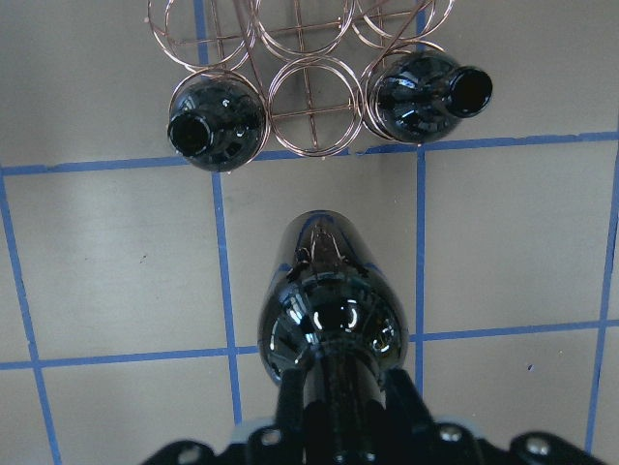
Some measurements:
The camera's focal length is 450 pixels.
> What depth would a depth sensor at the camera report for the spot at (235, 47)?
The image puts the spot at (235, 47) at a depth of 48.5 centimetres.
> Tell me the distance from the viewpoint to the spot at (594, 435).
From the viewpoint of this photo, the spot at (594, 435) is 61.8 centimetres away.
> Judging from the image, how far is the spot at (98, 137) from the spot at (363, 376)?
The distance from the spot at (98, 137) to the spot at (363, 376) is 45.9 centimetres.
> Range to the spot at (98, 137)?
The spot at (98, 137) lies at roughly 50.0 centimetres from the camera.
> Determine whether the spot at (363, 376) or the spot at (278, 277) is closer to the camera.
In the comparison between the spot at (363, 376) and the spot at (278, 277), the closer to the camera is the spot at (363, 376).
